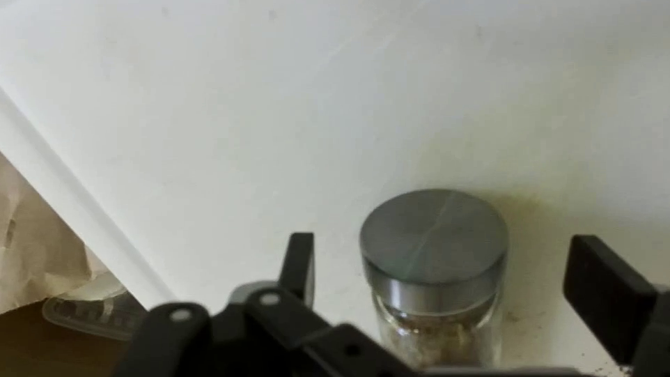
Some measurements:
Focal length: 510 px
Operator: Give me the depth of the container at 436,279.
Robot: 141 millimeters.
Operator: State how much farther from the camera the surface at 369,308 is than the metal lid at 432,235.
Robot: 61 millimeters.
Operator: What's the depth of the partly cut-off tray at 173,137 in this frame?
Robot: 180 millimeters.
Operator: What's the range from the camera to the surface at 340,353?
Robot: 90 millimeters.
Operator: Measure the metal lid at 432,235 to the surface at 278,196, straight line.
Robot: 61 millimeters.
